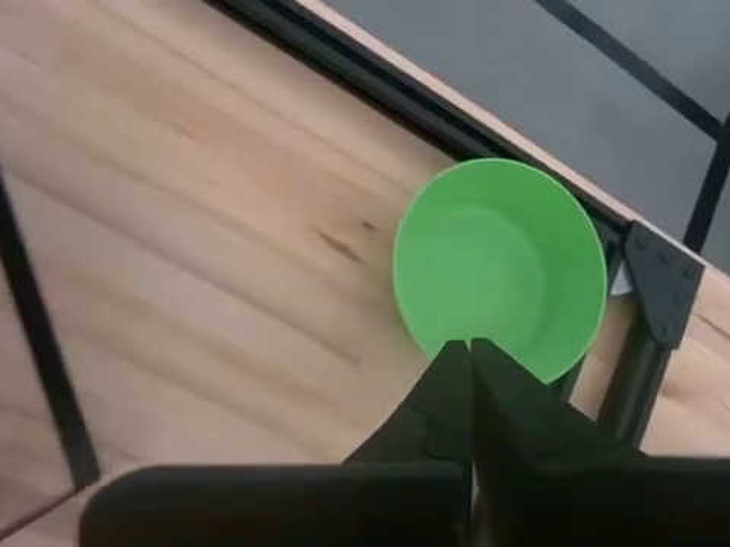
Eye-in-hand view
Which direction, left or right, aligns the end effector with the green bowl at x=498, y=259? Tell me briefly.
Right, that's it.
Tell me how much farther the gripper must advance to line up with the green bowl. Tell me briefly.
0.183 m along the approach axis.
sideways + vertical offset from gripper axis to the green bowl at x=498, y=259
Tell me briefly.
It's 0.034 m right and 0.038 m down.
